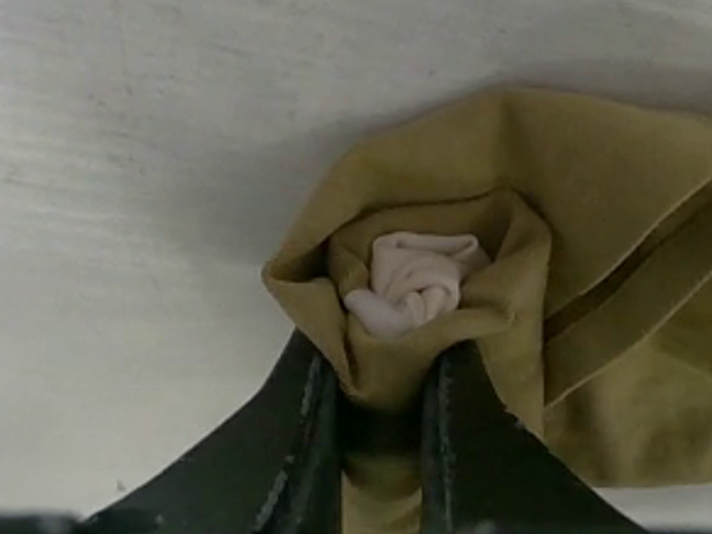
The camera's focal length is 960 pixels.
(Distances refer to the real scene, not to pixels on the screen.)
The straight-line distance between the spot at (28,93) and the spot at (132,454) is 9 cm.
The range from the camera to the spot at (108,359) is 17 cm.
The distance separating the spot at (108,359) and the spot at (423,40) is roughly 8 cm.
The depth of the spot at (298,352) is 13 cm.
